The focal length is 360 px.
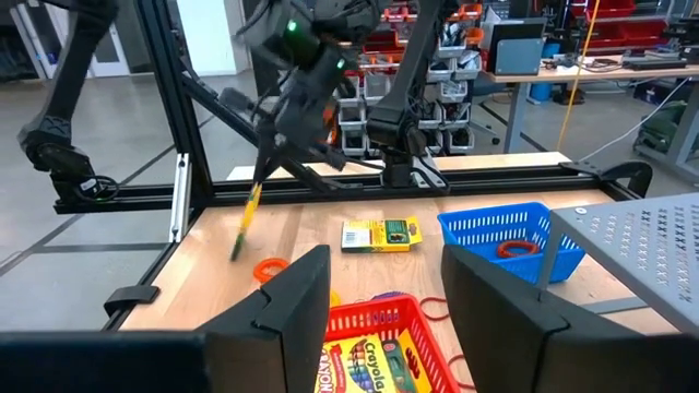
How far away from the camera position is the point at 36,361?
0.035 metres

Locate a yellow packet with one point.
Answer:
(246, 222)

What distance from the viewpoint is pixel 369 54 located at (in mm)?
2147

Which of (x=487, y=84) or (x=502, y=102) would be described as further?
(x=502, y=102)

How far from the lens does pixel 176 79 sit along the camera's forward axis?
540mm

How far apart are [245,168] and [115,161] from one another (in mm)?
2785

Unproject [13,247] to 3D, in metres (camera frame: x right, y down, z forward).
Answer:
(-1.968, 0.288, 2.038)

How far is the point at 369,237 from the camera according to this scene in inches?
20.70

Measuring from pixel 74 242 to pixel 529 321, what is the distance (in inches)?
101.86

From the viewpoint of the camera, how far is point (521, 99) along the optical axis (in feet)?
7.902

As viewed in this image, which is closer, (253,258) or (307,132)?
(307,132)

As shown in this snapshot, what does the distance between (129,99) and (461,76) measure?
179.93 inches

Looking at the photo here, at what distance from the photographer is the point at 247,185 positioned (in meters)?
0.682

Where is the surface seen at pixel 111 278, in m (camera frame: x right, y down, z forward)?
(-1.185, 0.402, 1.732)

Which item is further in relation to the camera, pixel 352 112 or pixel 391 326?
pixel 352 112

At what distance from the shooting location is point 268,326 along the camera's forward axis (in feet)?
0.191

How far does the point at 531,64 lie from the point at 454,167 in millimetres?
1616

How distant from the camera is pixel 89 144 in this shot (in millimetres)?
3310
